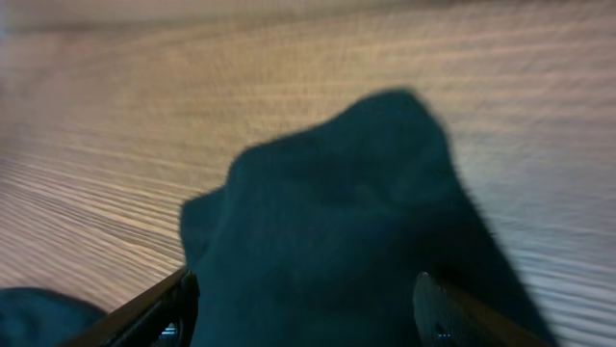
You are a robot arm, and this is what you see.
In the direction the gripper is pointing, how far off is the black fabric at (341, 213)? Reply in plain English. Along the gripper's pointing direction, the black fabric at (341, 213) lies ahead of the fingertips by 6.0cm.
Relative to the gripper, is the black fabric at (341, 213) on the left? No.
